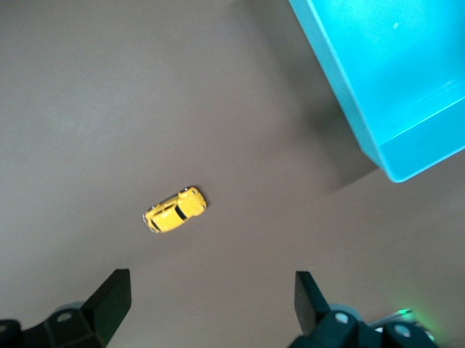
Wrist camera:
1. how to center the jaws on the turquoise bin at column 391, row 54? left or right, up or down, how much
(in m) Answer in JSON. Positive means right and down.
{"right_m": 0.244, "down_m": -0.207}
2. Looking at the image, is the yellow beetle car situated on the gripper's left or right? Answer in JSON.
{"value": "left"}
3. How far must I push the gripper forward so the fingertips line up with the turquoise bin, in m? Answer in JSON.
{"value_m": 0.269}
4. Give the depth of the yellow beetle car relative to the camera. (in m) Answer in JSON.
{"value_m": 0.462}
